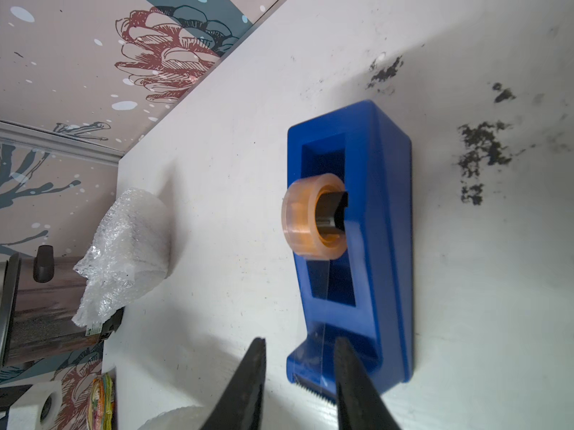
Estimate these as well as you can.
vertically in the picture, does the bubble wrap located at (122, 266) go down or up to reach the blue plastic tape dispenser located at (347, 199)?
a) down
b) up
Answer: b
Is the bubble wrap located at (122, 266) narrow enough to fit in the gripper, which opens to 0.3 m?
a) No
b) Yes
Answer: b
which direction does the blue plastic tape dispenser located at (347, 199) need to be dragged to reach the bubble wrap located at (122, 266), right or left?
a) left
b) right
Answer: a
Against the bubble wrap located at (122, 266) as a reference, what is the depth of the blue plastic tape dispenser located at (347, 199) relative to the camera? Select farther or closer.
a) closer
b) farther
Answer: a
